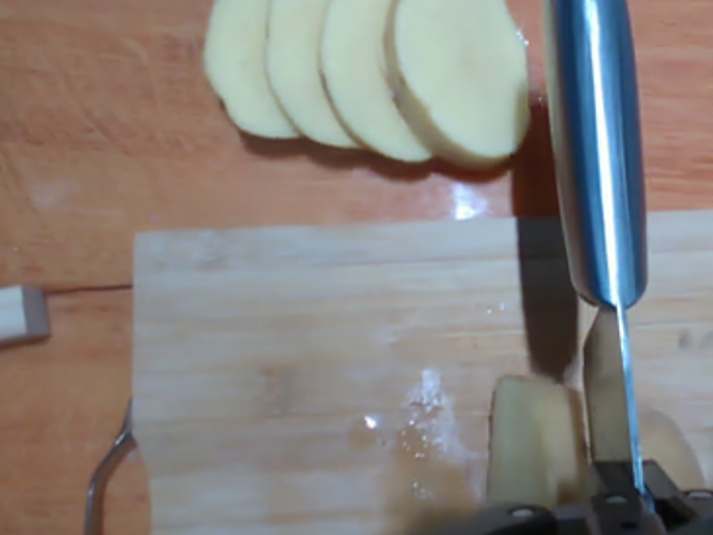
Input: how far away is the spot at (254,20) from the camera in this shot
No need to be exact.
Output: 36 centimeters.
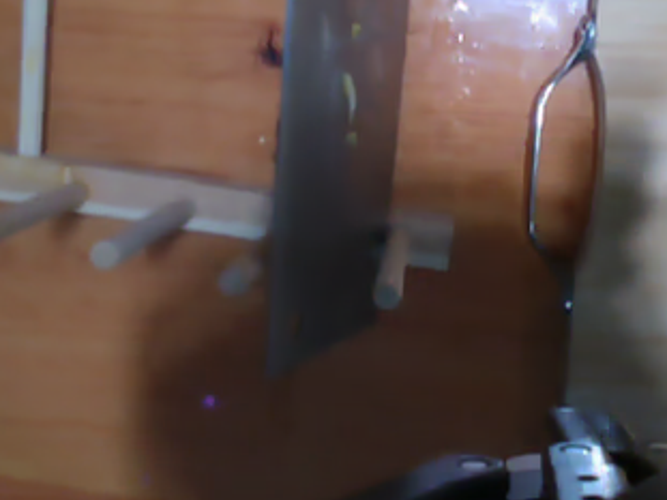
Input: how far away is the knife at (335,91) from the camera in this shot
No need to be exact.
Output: 32 centimeters.
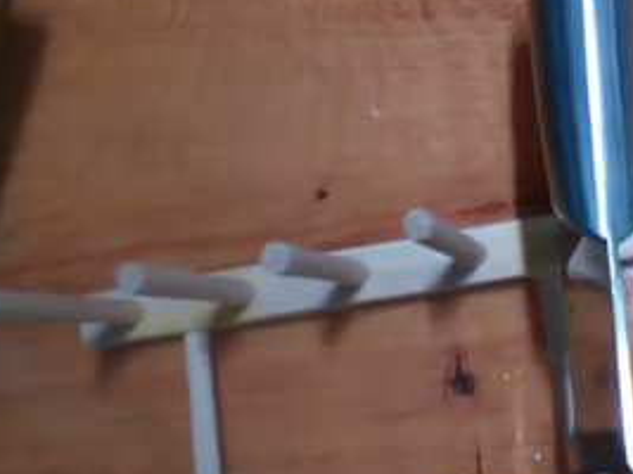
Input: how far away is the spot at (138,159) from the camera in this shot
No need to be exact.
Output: 43 centimeters.
